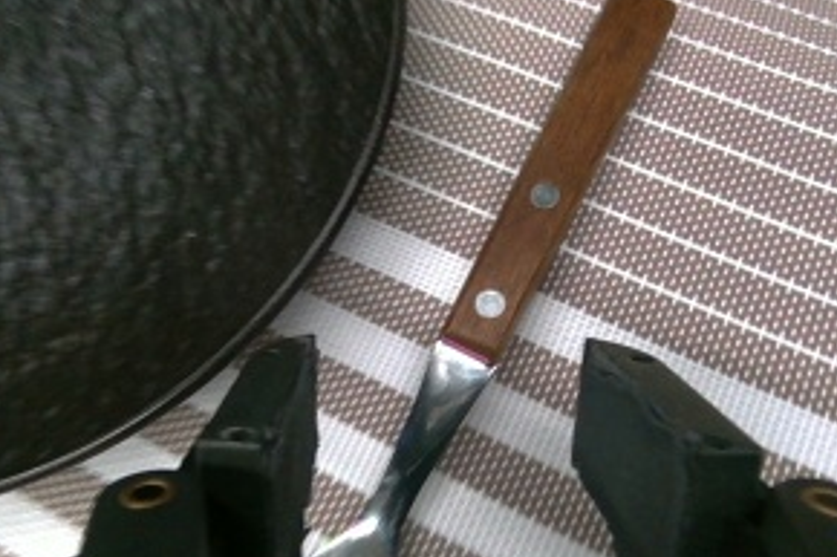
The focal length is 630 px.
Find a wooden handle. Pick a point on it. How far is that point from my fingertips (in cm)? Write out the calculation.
Where the fingertips would meet: at (435, 374), depth ≈ 11.2 cm
Wooden handle: at (627, 36), depth ≈ 14.4 cm
Ahead = object depth - fingertip depth = 14.4 - 11.2 = 3.2 cm
Right of the fingertips ≈ 4.7 cm
Down from the fingertips ≈ -7.6 cm
Total distance = sqrt(ahead^2 + right^2 + down^2) = sqrt(3.2^2 + 4.7^2 + (-7.6)^2) = 9.5 cm
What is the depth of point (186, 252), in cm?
13.4
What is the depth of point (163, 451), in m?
0.14
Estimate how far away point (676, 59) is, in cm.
15.4
